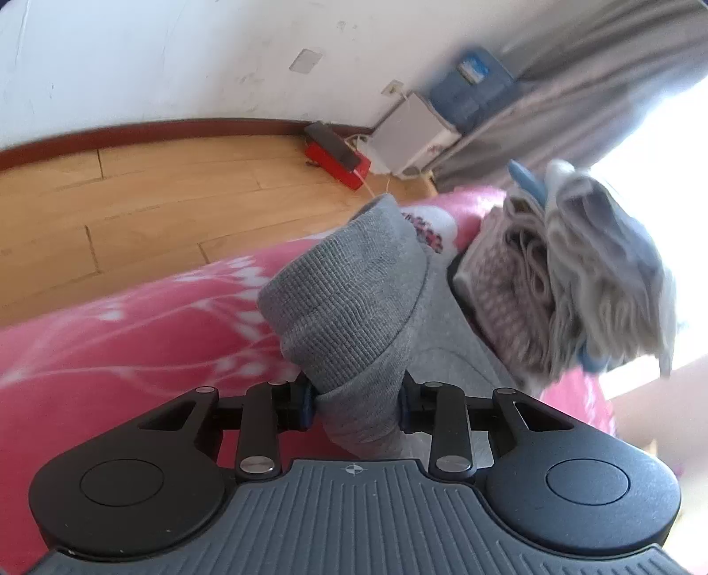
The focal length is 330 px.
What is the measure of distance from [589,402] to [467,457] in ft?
2.43

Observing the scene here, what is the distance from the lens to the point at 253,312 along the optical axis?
207 millimetres

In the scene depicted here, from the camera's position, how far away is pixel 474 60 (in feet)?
3.52

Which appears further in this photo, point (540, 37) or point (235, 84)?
point (540, 37)

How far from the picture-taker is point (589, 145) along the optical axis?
43.48 inches

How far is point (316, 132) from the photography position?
111.0cm

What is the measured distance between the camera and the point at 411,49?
0.98 metres

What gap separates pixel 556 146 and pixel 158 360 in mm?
1607

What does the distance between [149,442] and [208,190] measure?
2.870 feet

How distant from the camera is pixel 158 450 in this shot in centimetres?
5.9

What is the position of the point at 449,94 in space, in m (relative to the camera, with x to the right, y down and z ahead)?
(0.403, -0.846, 1.207)

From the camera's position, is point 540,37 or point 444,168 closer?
point 540,37

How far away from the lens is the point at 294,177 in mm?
1039

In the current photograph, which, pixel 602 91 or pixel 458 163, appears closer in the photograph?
pixel 602 91

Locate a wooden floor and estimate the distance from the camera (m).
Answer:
(155,199), 0.688 m

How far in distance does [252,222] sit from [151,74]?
1.626 feet

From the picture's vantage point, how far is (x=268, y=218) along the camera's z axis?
89.8 centimetres

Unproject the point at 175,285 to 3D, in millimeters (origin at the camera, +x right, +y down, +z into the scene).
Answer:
(-118, -4, 195)

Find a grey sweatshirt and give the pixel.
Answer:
[354,301]
